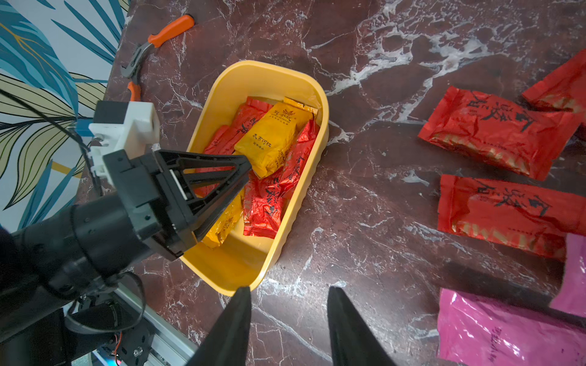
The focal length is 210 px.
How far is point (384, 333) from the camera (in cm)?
22.5
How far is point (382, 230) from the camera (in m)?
0.24
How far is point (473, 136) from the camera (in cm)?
19.2
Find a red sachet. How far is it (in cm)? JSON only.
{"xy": [479, 125], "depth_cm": 18.8}
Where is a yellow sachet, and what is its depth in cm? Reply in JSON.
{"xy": [265, 144], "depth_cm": 23.9}
